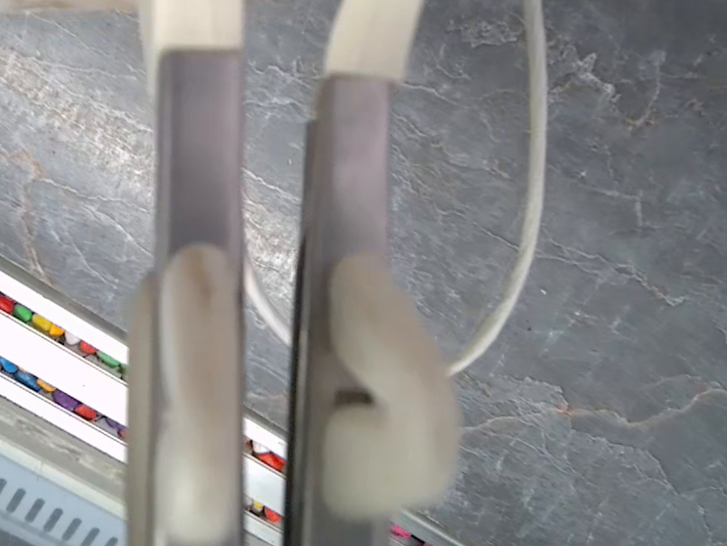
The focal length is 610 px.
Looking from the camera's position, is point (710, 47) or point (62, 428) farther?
point (62, 428)

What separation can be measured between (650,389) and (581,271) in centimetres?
7.1

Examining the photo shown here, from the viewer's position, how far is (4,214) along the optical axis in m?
0.234

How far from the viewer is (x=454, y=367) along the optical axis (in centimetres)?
28.2

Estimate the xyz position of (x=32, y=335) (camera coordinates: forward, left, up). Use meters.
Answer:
(0.263, 0.155, -0.028)

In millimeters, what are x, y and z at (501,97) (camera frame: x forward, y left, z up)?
(245, -51, 64)

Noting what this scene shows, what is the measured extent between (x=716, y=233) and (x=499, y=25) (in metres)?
0.127

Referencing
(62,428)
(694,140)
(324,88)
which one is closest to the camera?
(324,88)

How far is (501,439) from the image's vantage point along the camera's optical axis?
317 millimetres

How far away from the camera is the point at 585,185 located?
0.266 metres

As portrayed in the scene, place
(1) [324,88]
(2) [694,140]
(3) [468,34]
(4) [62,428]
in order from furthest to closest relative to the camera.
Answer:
1. (4) [62,428]
2. (2) [694,140]
3. (3) [468,34]
4. (1) [324,88]

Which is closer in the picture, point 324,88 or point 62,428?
point 324,88

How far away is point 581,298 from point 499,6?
0.124 meters

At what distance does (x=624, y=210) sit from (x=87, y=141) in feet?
0.725

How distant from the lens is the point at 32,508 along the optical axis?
0.301 meters

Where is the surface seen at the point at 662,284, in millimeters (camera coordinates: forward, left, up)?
(291, -123, -3)

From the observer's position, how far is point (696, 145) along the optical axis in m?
0.265

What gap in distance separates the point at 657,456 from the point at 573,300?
0.097 m

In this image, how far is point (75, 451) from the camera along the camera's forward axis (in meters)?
0.290

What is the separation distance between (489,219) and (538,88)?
0.052 metres

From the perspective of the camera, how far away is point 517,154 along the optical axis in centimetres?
25.6

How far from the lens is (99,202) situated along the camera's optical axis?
0.238 metres
